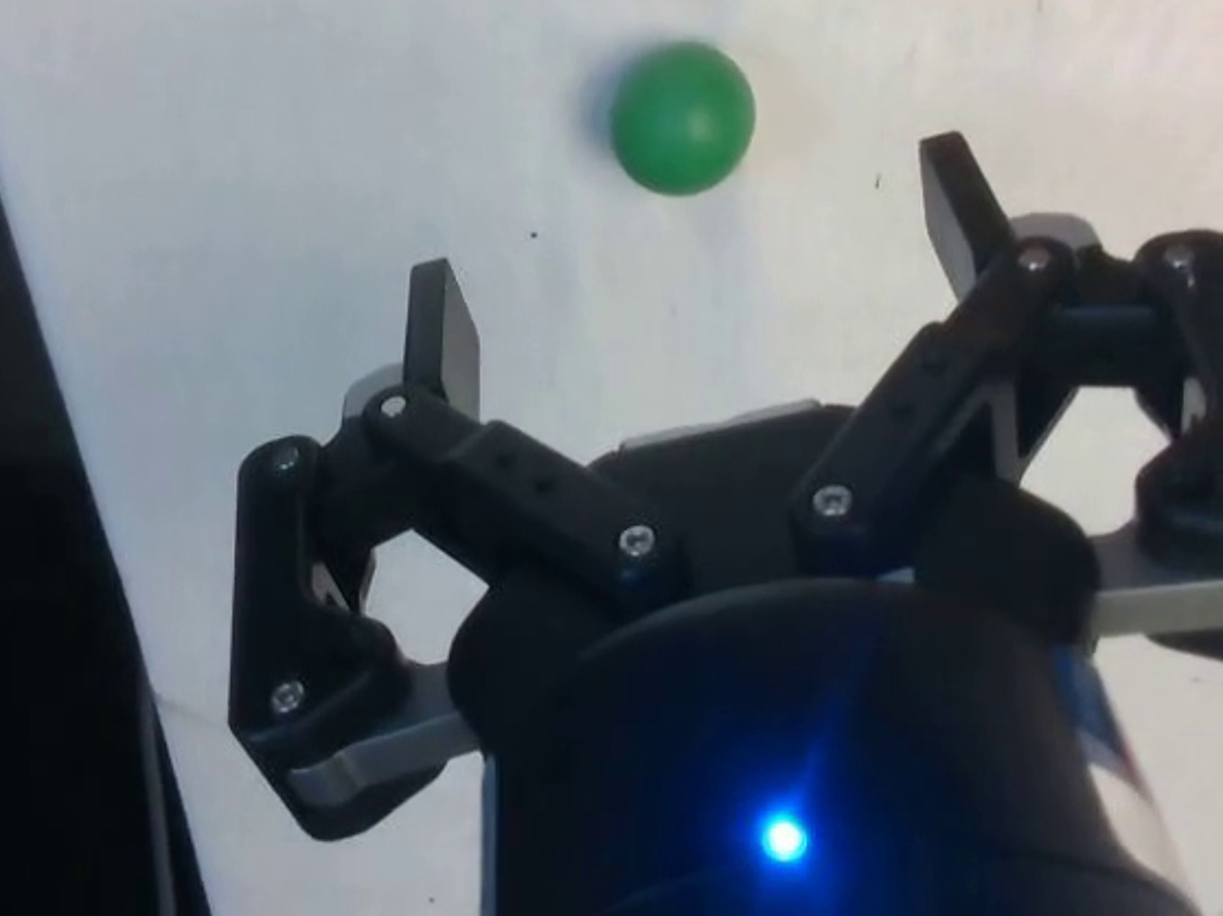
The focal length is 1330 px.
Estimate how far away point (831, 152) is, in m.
0.422
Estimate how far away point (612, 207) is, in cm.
43.9
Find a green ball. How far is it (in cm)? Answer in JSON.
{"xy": [684, 104], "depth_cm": 37.8}
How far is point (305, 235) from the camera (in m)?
0.455
